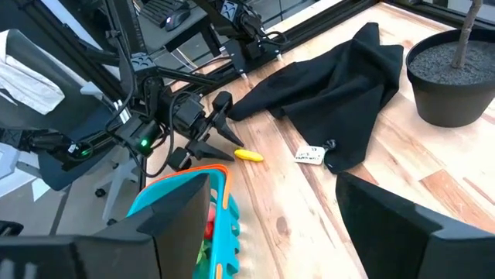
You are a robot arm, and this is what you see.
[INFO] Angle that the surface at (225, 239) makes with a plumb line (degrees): 5
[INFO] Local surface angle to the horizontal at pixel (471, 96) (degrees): 77
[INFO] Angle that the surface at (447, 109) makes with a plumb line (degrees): 13
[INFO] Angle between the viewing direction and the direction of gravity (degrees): 47
